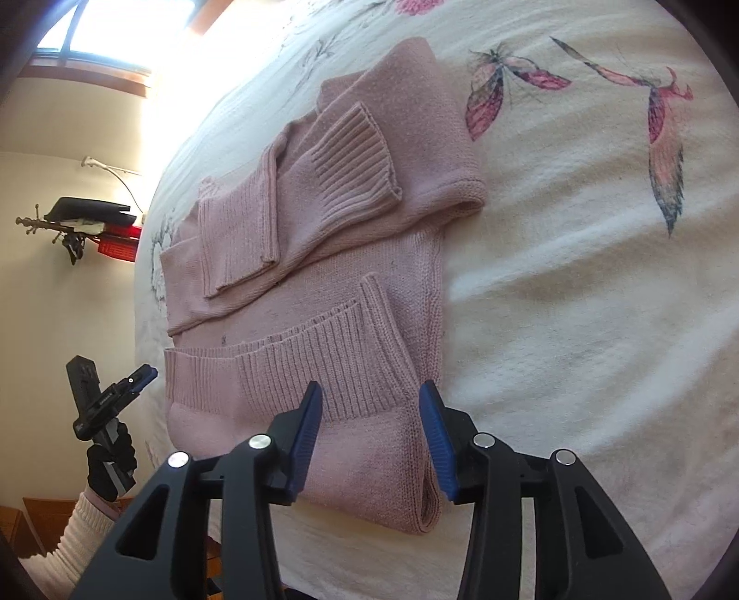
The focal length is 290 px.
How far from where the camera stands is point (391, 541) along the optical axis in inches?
6.74

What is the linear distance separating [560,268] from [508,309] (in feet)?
0.119

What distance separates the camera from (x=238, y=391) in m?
0.285

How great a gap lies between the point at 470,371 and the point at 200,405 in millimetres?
358

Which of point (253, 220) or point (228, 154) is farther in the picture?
point (228, 154)

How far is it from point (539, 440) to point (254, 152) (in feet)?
1.389

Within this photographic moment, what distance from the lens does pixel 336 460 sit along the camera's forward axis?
0.556 feet

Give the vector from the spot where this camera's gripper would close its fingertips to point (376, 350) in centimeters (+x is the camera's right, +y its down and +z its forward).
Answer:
(0.3, -1.3, 5.0)

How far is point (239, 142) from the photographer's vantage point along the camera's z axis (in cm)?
34.5

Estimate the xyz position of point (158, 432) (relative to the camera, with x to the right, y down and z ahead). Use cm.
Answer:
(-48.9, 27.3, 47.7)

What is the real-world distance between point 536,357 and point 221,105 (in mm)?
686

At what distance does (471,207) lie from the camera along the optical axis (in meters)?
0.148

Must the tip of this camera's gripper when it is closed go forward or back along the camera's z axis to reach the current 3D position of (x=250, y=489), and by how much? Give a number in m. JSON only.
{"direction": "back", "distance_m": 0.073}

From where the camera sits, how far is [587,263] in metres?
0.110

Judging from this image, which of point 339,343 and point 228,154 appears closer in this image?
point 339,343

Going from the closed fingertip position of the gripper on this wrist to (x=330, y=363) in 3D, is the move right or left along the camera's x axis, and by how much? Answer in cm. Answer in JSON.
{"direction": "left", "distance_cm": 3.0}

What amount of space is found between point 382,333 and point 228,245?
0.766ft

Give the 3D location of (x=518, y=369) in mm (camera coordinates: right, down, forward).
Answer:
(78, 29, 132)

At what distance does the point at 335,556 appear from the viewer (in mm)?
215

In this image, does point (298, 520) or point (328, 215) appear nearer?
point (328, 215)

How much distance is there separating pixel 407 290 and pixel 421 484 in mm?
115

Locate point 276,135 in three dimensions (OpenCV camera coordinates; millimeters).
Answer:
(-115, -220, 285)

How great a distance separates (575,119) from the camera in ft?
0.322

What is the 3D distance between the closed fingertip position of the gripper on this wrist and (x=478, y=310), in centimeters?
7.2

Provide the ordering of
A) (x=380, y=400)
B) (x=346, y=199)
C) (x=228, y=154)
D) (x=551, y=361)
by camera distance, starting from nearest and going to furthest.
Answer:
(x=551, y=361) < (x=380, y=400) < (x=346, y=199) < (x=228, y=154)

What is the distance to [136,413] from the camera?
64.5 centimetres

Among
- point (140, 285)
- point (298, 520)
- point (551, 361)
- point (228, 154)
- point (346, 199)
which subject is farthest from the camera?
point (140, 285)
